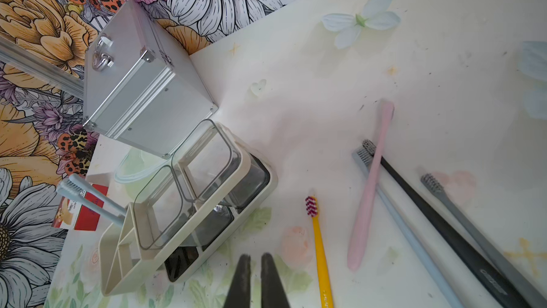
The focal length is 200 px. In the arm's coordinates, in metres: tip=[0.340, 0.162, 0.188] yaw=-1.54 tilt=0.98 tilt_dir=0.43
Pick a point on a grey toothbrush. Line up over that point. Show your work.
Grey toothbrush: pixel (473, 233)
Spot straight below the gripper: (332, 249)
Error right in the image: about 0.127 m
Error up in the image: about 0.017 m
Image right, in the arm's axes = (cos(yaw), sin(yaw)) = (cos(-1.54), sin(-1.54)) = (0.031, -1.000)
Image up, in the arm's axes = (-sin(yaw), cos(yaw)) = (1.000, 0.031)
Move = error right * image right + error up * image up = 0.127 * (0.031, -1.000) + 0.017 * (1.000, 0.031) = (0.021, -0.126) m
Target = tip + move = (0.340, 0.162) + (0.021, -0.126) = (0.361, 0.036) m
Distance to move = sqrt(0.021^2 + (-0.126)^2) = 0.128 m
Already lined up (within 0.02 m)? 0.128 >= 0.02, so no
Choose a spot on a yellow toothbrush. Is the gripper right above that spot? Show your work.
Yellow toothbrush: pixel (321, 255)
Spot straight below the gripper: (332, 249)
Error right in the image: about -0.012 m
Error up in the image: about -0.006 m
Image right, in the arm's axes = (cos(yaw), sin(yaw)) = (cos(-1.54), sin(-1.54)) = (0.031, -1.000)
Image up, in the arm's axes = (-sin(yaw), cos(yaw)) = (1.000, 0.031)
Move = error right * image right + error up * image up = -0.012 * (0.031, -1.000) + (-0.006) * (1.000, 0.031) = (-0.006, 0.012) m
Target = tip + move = (0.340, 0.162) + (-0.006, 0.012) = (0.334, 0.174) m
Distance to move = sqrt((-0.006)^2 + 0.012^2) = 0.013 m
Lined up (within 0.02 m)? 0.013 < 0.02, so yes
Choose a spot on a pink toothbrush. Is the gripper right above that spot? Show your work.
Pink toothbrush: pixel (369, 192)
Spot straight below the gripper: (332, 249)
Error right in the image: about 0.049 m
Error up in the image: about 0.058 m
Image right, in the arm's axes = (cos(yaw), sin(yaw)) = (cos(-1.54), sin(-1.54)) = (0.031, -1.000)
Image up, in the arm's axes = (-sin(yaw), cos(yaw)) = (1.000, 0.031)
Move = error right * image right + error up * image up = 0.049 * (0.031, -1.000) + 0.058 * (1.000, 0.031) = (0.060, -0.047) m
Target = tip + move = (0.340, 0.162) + (0.060, -0.047) = (0.400, 0.115) m
Distance to move = sqrt(0.060^2 + (-0.047)^2) = 0.076 m
Lined up (within 0.02 m)? 0.076 >= 0.02, so no
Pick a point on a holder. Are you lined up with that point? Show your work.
Holder: pixel (115, 259)
Spot straight below the gripper: (332, 249)
Error right in the image: about -0.236 m
Error up in the image: about -0.013 m
Image right, in the arm's axes = (cos(yaw), sin(yaw)) = (cos(-1.54), sin(-1.54)) = (0.031, -1.000)
Image up, in the arm's axes = (-sin(yaw), cos(yaw)) = (1.000, 0.031)
Move = error right * image right + error up * image up = -0.236 * (0.031, -1.000) + (-0.013) * (1.000, 0.031) = (-0.020, 0.236) m
Target = tip + move = (0.340, 0.162) + (-0.020, 0.236) = (0.320, 0.398) m
Distance to move = sqrt((-0.020)^2 + 0.236^2) = 0.237 m
Lined up (within 0.02 m)? 0.237 >= 0.02, so no
